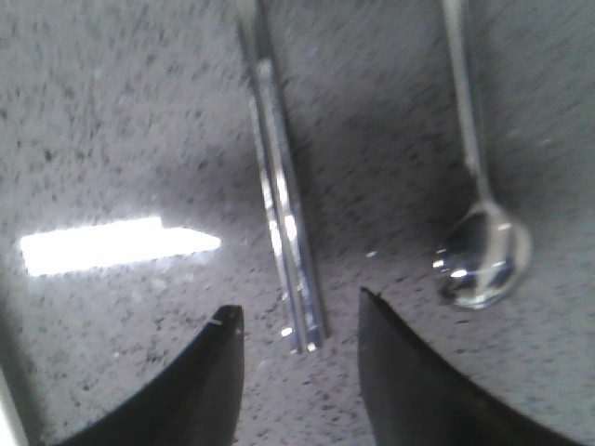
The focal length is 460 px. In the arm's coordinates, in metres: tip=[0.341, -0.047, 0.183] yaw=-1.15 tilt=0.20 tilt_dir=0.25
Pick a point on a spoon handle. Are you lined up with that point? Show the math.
Spoon handle: pixel (459, 50)
Going straight down, the gripper lands at: (298, 263)
Offset right in the image ≈ 0.062 m
Offset up in the image ≈ 0.081 m
Image right, in the arm's axes = (cos(yaw), sin(yaw)) = (cos(-1.15), sin(-1.15)) = (0.408, -0.913)
Image up, in the arm's axes = (-sin(yaw), cos(yaw)) = (0.913, 0.408)
Move = offset right × image right + offset up × image up = 0.062 × (0.408, -0.913) + 0.081 × (0.913, 0.408) = (0.099, -0.024) m
New position = tip + move = (0.341, -0.047) + (0.099, -0.024) = (0.440, -0.071) m
Length of the move = √(0.099² + (-0.024)²) = 0.102 m
Lined up (within 0.02 m)? 0.102 ≥ 0.02, so no
